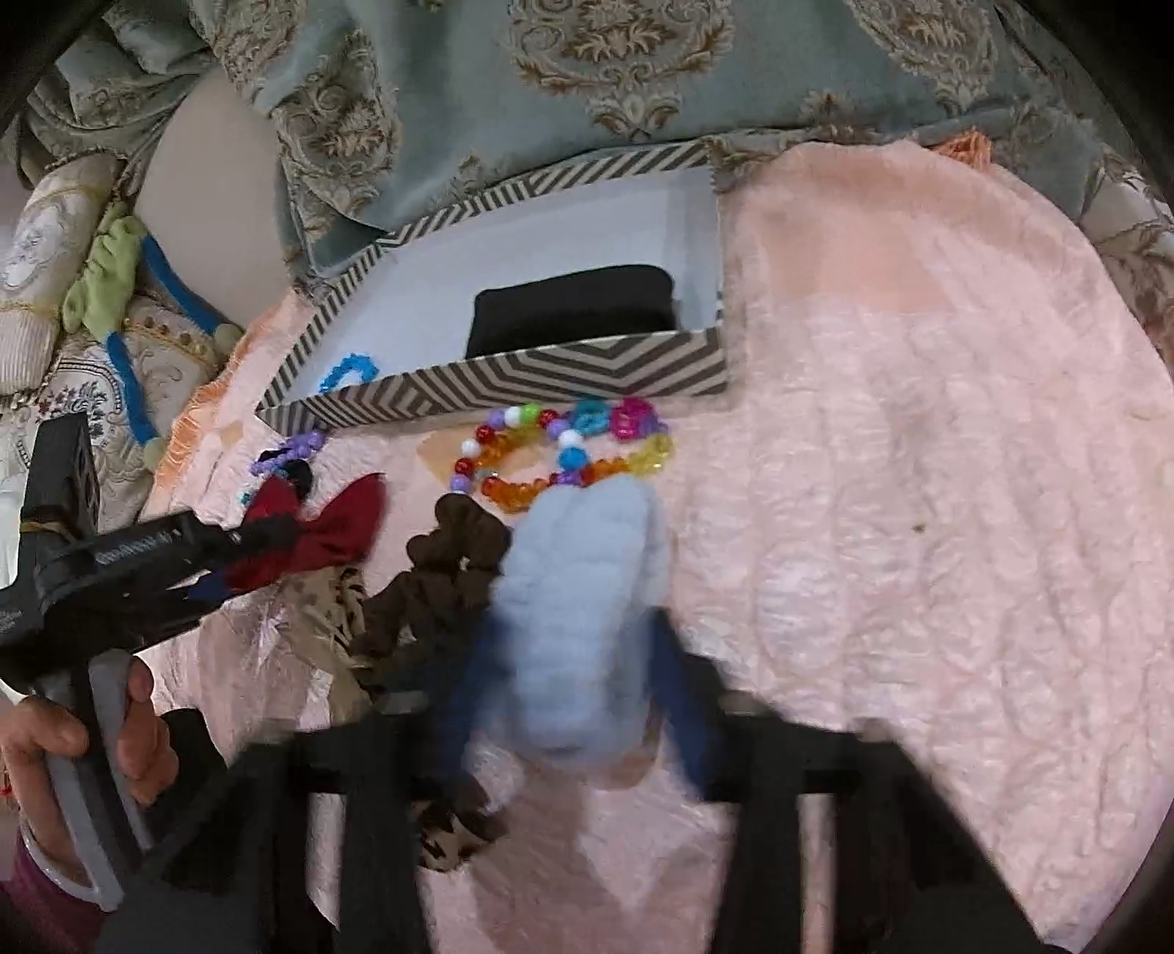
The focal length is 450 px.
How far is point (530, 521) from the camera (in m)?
0.133
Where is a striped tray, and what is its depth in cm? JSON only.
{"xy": [666, 362], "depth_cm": 16.2}
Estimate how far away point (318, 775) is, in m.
0.062
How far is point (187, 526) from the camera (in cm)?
12.6
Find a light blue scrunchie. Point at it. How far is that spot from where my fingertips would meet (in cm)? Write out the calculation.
Where the fingertips would meet: pixel (570, 625), depth ≈ 12.9 cm
Light blue scrunchie: pixel (580, 584), depth ≈ 11.0 cm
Ahead = object depth − fingertip depth = 11.0 − 12.9 = -1.9 cm
Right of the fingertips ≈ 0.2 cm
Down from the fingertips ≈ -1.6 cm
Distance = √(ahead² + right² + down²) = √((-1.9)² + 0.2² + (-1.6)²) = 2.5 cm
